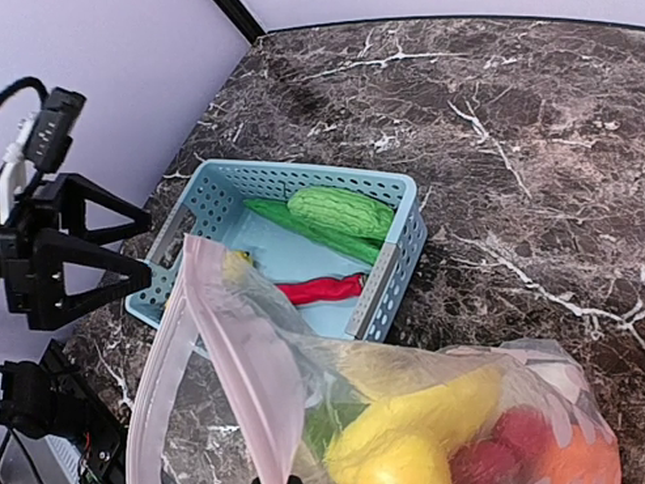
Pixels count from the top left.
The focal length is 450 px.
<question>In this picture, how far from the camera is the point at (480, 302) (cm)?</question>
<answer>37.8 cm</answer>
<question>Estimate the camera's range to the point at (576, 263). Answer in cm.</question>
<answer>35.1 cm</answer>
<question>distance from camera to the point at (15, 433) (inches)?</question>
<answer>23.9 in</answer>
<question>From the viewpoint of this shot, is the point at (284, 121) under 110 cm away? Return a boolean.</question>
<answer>true</answer>
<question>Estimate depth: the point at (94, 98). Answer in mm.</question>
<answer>655 mm</answer>
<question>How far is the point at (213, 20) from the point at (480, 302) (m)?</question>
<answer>0.739 m</answer>
